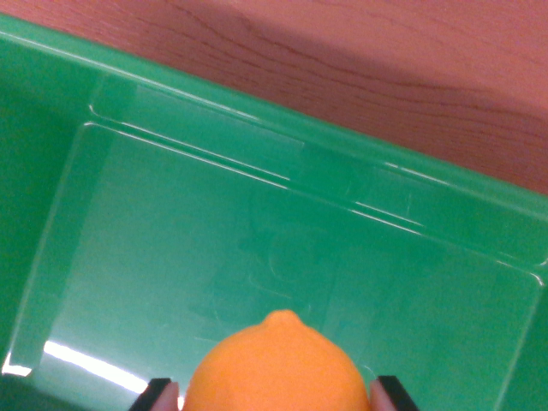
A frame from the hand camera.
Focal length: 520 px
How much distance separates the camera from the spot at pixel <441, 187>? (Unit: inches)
Depth: 9.7 inches.
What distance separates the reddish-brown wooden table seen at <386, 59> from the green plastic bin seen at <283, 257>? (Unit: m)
Around 0.157 meters.
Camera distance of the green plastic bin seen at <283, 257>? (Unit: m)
Somewhere near 0.373 meters.
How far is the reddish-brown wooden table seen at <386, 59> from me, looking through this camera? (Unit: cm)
36.8 centimeters.
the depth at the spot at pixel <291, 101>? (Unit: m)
0.371 meters from the camera.
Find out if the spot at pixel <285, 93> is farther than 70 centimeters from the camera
no
